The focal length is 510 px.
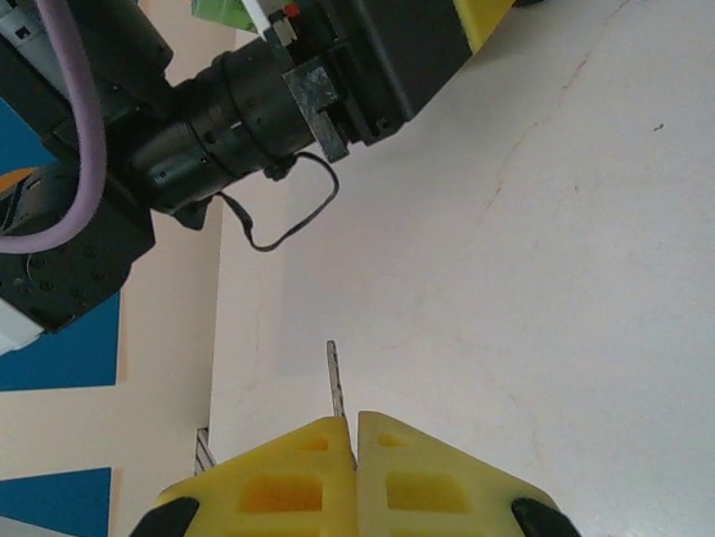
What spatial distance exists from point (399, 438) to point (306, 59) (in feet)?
0.56

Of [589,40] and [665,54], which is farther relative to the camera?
[589,40]

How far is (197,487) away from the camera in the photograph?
0.07 m

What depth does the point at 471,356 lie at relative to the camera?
0.26 meters

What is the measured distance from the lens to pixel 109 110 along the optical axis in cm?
22.7

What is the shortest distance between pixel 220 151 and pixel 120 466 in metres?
0.69

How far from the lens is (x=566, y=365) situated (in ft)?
0.68

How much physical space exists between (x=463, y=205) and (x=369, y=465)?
0.21 metres

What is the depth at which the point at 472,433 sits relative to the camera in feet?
0.83

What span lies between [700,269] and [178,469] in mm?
823

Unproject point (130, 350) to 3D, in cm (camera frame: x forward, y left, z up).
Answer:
(74.0, 33.6, -12.2)

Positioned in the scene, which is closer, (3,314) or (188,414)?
(3,314)

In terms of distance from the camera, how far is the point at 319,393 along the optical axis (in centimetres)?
41.2

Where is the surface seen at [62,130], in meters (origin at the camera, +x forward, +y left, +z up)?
(0.221, 0.132, 0.062)

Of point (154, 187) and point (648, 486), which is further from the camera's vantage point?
point (154, 187)

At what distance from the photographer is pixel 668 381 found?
0.558 ft

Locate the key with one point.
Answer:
(336,384)

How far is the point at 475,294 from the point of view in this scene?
25.5 cm
